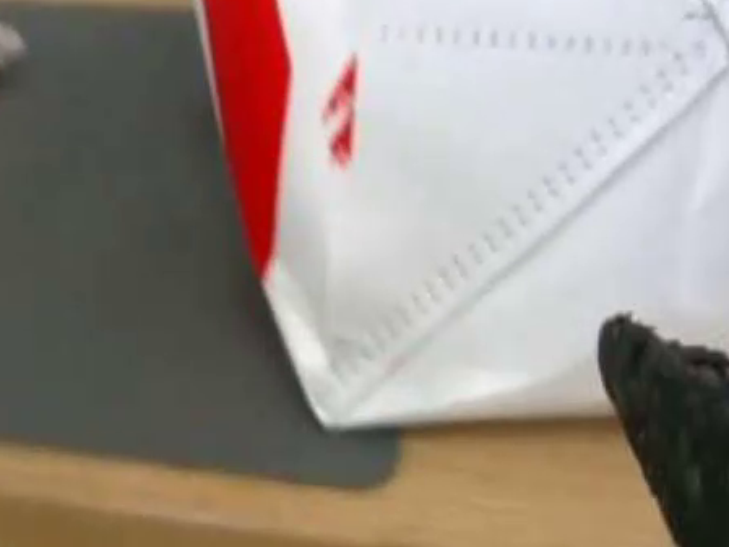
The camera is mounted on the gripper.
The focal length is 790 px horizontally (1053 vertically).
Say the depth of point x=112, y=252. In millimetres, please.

325 mm

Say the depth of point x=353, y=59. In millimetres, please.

222 mm

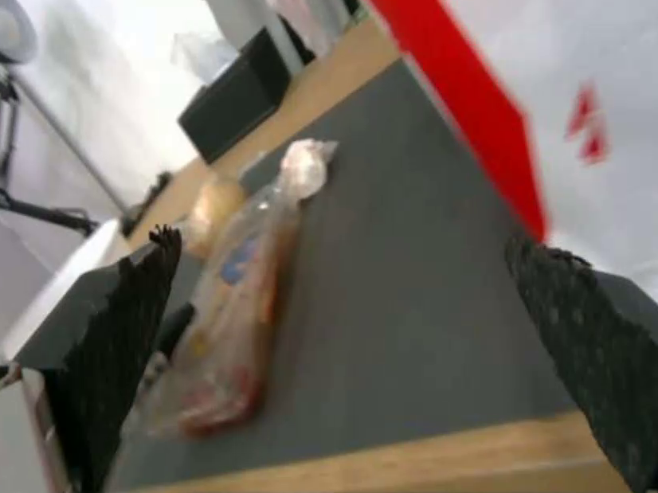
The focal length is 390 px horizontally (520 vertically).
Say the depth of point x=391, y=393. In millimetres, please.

227 mm

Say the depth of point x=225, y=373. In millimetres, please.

266 mm

